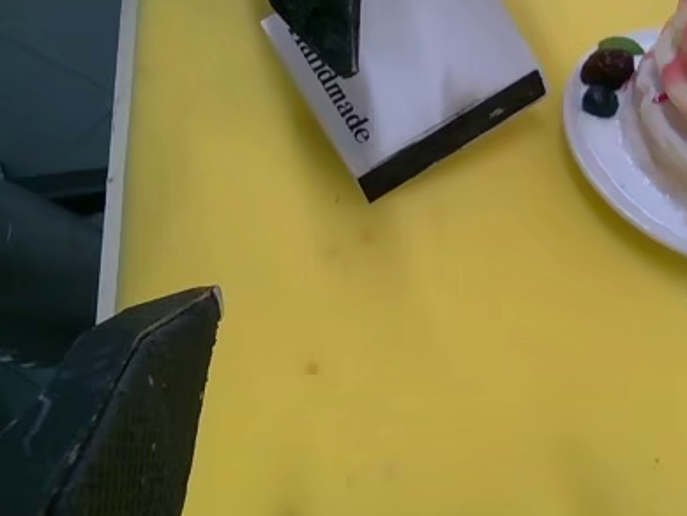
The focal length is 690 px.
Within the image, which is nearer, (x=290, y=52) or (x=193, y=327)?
(x=193, y=327)

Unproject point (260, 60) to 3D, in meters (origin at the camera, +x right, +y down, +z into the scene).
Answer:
(-0.033, -0.079, 0.277)

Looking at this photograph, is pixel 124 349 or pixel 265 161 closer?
pixel 124 349

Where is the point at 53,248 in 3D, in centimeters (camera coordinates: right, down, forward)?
(-17.4, -0.6, 43.4)

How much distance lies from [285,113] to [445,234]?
0.253 ft

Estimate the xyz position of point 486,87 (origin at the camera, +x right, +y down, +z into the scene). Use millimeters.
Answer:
(56, -67, 266)

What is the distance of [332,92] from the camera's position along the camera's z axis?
256 millimetres

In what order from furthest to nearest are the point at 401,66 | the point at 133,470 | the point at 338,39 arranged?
the point at 401,66 > the point at 338,39 > the point at 133,470

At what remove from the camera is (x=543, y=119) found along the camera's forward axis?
0.899 ft

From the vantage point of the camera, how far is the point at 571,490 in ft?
0.660

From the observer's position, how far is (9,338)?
17.52 inches

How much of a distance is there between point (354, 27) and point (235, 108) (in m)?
0.083

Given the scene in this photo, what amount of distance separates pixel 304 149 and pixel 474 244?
7.1 centimetres

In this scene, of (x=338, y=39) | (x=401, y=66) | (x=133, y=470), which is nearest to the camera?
(x=133, y=470)

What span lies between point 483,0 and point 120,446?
0.819ft

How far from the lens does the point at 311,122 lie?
0.864ft

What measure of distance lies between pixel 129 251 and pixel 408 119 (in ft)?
0.360

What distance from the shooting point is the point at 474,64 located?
26.8 cm

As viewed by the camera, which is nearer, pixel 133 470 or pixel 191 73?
pixel 133 470

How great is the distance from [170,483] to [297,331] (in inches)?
5.44

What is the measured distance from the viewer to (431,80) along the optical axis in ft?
0.865

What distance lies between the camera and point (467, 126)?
26.3 cm

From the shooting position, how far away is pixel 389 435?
20.7cm
